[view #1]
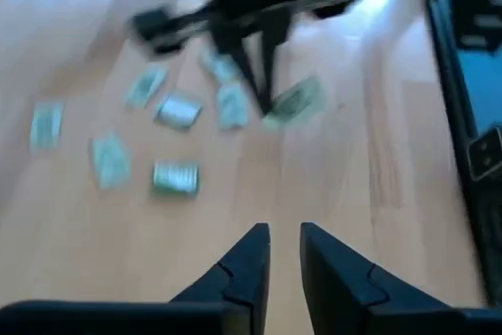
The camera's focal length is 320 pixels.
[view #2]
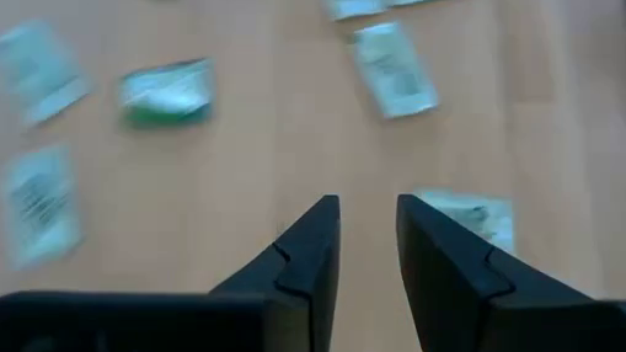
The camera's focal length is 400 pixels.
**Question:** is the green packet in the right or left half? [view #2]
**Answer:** Left.

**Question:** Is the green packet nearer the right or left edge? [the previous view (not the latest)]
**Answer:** Left.

